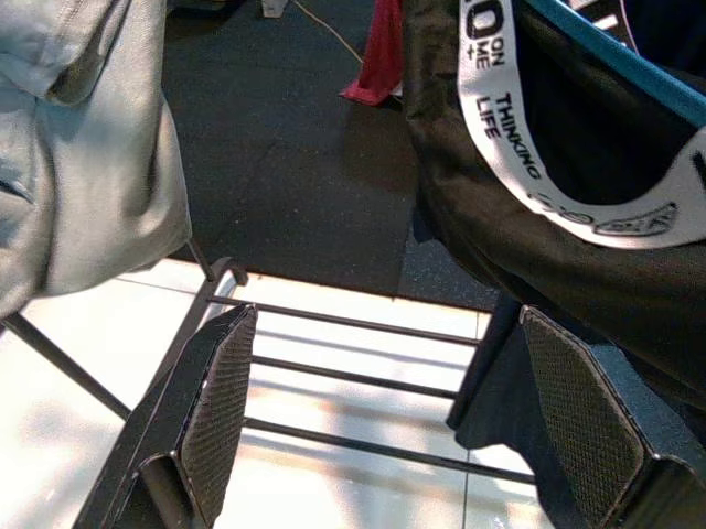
nearer item, the surface at (646, 116) vs the surface at (522, 162)	surface at (646, 116)
further back: the surface at (291, 509) or the surface at (569, 197)	surface at (291, 509)
viewer distance to the surface at (665, 93) (meters)	0.138
the surface at (557, 65) camera distance (meters)	0.175
camera range to the surface at (569, 357) (meters)	0.089
real distance the surface at (522, 162) to the surface at (557, 65) (meters)	0.043
